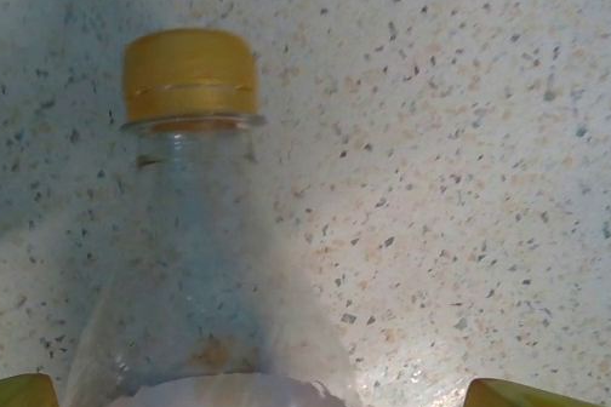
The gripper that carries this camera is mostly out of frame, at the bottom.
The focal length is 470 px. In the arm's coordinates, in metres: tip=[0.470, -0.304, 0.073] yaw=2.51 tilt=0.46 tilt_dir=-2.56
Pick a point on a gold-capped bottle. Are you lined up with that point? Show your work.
Gold-capped bottle: pixel (210, 291)
Where the gripper would land: (258, 402)
Gap right in the picture ~ -0.006 m
Gap up in the picture ~ 0.013 m
Picture right, in the arm's axes = (cos(yaw), sin(yaw)) = (cos(2.51), sin(2.51)) = (-0.807, 0.590)
Picture up, in the arm's axes = (-sin(yaw), cos(yaw)) = (-0.590, -0.807)
Move = gap right * picture right + gap up * picture up = -0.006 * (-0.807, 0.590) + 0.013 * (-0.590, -0.807) = (-0.003, -0.014) m
Target = tip + move = (0.470, -0.304) + (-0.003, -0.014) = (0.467, -0.318) m
Distance to move = sqrt((-0.003)**2 + (-0.014)**2) = 0.014 m
Lined up (within 0.02 m)? 0.014 < 0.02, so yes
